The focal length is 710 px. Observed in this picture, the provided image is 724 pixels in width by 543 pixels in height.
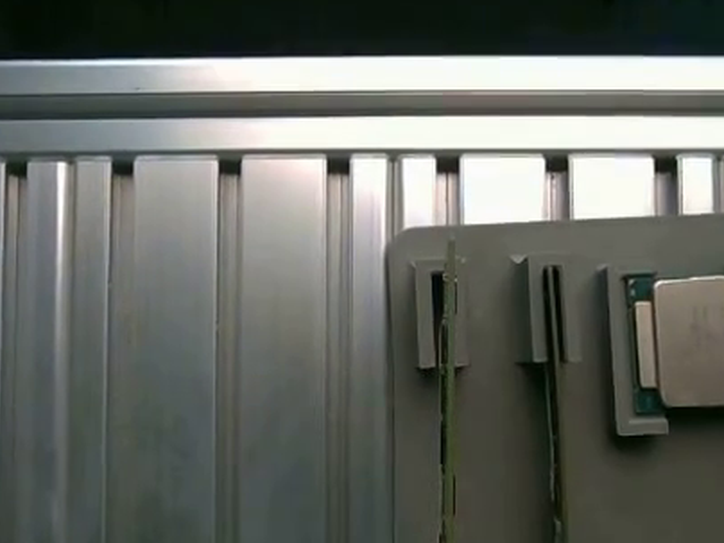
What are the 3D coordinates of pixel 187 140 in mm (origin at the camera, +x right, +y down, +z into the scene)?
(-64, -48, 269)

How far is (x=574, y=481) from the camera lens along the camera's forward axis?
9.22 inches

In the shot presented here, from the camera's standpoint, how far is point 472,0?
1.168 m

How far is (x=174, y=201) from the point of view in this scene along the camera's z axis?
0.875 feet

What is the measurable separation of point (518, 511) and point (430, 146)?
0.134 meters

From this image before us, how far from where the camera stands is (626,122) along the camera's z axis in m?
0.258

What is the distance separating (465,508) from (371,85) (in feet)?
0.511

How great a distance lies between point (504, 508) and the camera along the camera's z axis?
23.5 cm

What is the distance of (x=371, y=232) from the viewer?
0.260m

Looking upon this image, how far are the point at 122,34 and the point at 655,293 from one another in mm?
1138

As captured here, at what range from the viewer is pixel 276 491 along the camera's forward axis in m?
0.249

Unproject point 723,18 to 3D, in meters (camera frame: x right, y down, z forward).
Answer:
(0.591, -0.414, 1.142)

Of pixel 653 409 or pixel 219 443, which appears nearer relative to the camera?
pixel 653 409

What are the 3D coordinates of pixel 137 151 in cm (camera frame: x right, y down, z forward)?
(-8.2, -4.4, 27.0)

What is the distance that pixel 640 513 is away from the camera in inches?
9.10

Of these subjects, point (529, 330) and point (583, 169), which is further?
point (583, 169)

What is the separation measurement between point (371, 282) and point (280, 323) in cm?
3.6

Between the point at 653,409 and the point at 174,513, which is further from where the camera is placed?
the point at 174,513

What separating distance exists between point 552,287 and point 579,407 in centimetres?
4.8

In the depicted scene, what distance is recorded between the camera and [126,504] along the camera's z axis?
9.98 inches

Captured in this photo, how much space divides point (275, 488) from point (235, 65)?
156 millimetres
